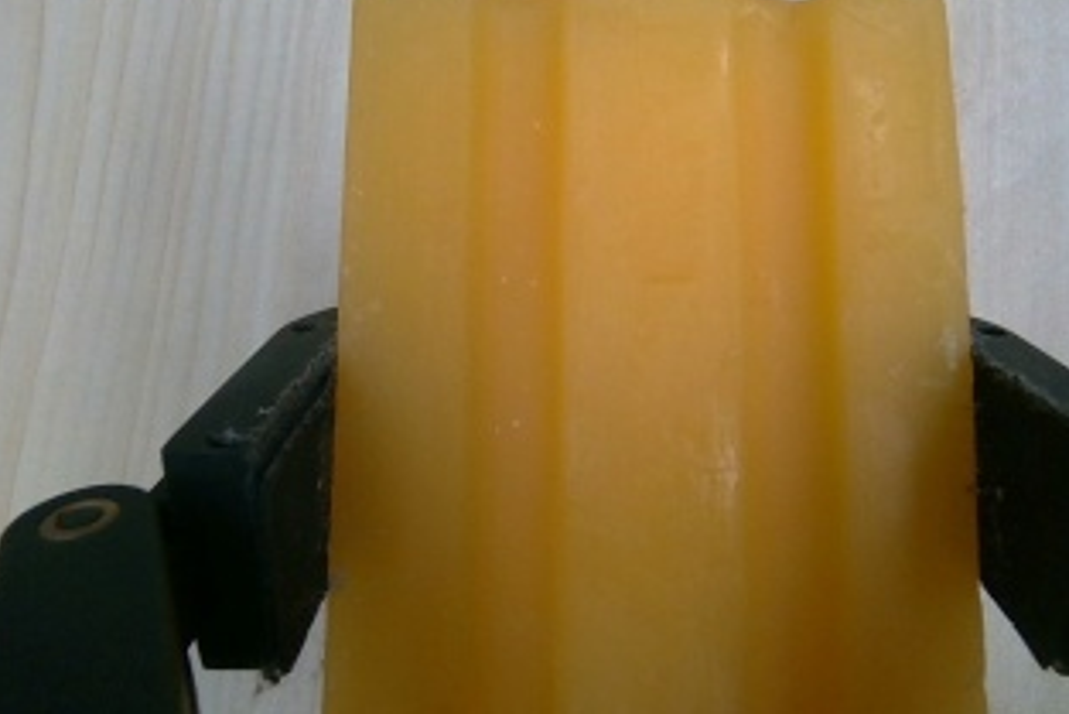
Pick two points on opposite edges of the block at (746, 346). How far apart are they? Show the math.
Real size ≈ 6.4 cm
Opposite edges: (339, 346), (968, 346)
Apparent size = 968 − 339 = 629 px
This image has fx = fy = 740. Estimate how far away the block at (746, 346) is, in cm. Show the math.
Depth = focal length × real size / apparent size = 740 × 6.4 / 629 = 7.5 cm
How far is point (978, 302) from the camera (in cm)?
16.7
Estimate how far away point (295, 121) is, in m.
0.174
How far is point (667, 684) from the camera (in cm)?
7.0
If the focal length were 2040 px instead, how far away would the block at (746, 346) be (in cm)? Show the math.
Depth = focal length × real size / apparent size = 2040 × 6.4 / 629 = 20.8 cm
